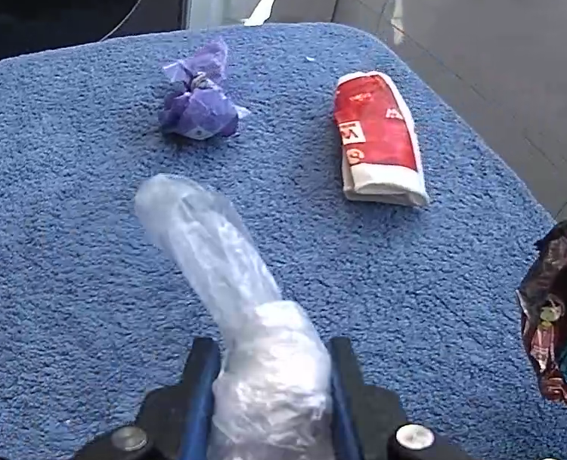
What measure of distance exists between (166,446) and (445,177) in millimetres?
307

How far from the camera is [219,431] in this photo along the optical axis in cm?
9.3

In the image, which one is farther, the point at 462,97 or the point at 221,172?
the point at 462,97

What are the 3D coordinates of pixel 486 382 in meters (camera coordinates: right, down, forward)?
(0.113, 0.084, 0.230)

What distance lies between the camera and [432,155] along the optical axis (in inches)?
13.86

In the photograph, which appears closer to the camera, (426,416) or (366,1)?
(426,416)

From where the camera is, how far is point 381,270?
267 millimetres

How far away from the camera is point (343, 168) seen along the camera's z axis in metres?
0.30

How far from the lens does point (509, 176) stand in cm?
35.4

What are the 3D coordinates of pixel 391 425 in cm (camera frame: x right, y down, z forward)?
(2.2, 4.0, 8.6)

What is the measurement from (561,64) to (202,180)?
2.195 feet

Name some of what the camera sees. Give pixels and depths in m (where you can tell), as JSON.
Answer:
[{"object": "small purple plastic wad", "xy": [196, 102], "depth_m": 0.280}, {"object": "crinkly clear plastic bag", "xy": [249, 346]}]

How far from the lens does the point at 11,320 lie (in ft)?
0.66

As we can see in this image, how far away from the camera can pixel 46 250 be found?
0.23 m

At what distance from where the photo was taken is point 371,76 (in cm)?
34.1

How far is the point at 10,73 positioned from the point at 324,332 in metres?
0.33

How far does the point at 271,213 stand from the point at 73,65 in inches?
8.87

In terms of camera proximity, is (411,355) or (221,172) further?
(221,172)
